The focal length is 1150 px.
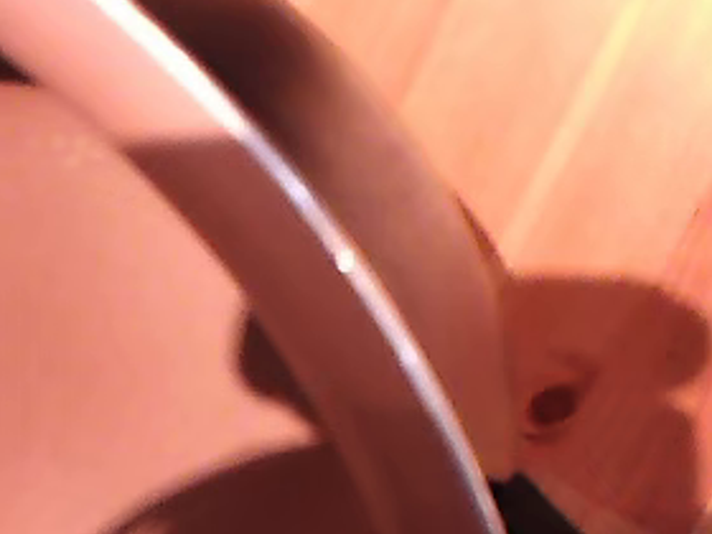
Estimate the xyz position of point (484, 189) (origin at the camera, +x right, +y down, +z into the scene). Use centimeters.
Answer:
(3.6, -2.2, 32.2)

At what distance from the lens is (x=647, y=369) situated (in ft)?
1.038

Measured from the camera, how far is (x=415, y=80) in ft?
1.057

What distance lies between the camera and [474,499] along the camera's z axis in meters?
0.088

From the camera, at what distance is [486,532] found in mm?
89

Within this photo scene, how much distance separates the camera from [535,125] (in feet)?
1.030

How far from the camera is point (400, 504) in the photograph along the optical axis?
0.296 feet

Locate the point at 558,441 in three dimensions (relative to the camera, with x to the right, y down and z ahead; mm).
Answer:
(58, 50, 328)

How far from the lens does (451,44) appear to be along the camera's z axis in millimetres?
317

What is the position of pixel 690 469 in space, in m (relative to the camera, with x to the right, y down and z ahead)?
(0.093, 0.057, 0.317)

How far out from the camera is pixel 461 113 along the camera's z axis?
0.320 m

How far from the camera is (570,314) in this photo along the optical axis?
0.321 metres
